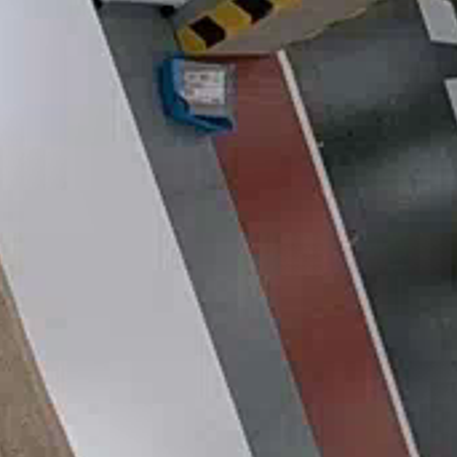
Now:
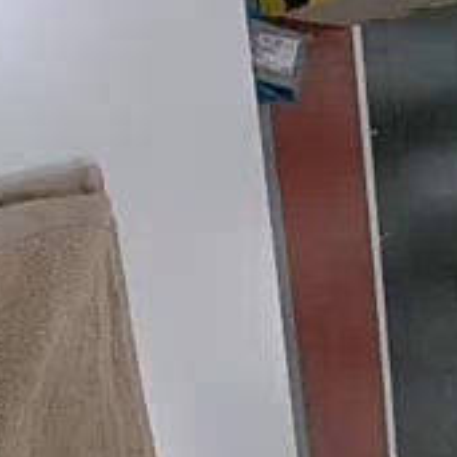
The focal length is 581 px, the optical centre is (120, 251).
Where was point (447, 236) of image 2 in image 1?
[417, 231]
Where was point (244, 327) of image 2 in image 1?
[157, 309]
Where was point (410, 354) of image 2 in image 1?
[407, 352]
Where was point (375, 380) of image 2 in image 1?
[378, 384]
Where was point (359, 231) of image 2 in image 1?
[327, 240]
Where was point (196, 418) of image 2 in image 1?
[120, 399]
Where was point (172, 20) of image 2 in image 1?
[26, 40]
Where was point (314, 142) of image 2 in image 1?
[263, 164]
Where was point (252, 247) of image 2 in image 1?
[150, 233]
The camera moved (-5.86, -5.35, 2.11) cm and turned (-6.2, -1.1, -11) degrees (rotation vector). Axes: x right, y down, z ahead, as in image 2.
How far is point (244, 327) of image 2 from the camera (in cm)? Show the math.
In image 1: (157, 309)
Lens distortion: small
With the camera's turn undone = (157, 309) rotated by (6.2, 1.1, 11) degrees = (162, 253)
Disparity in x = 162 - 244 = -82 px
Pixels from centre = 162 - 120 = 42 px
Depth = (focal length * move right - pixels from centre * move ahead) / disparity = (581 * (-5.86) - 42 * 2.11) / (-82) = (-3404.66 - 88.62) / (-82) = -3493.28 / (-82) = 42.6 cm
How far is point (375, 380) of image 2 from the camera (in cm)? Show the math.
In image 1: (378, 384)
Lens distortion: small
With the camera's turn undone = (378, 384) rotated by (6.2, 1.1, 11) degrees = (361, 367)
Disparity in x = 361 - 375 = -14 px
Pixels from centre = 361 - 120 = 241 px
Depth = (focal length * move right - pixels from centre * move ahead) / disparity = (581 * (-5.86) - 241 * 2.11) / (-14) = (-3404.66 - 508.51) / (-14) = -3913.17 / (-14) = 279.5 cm
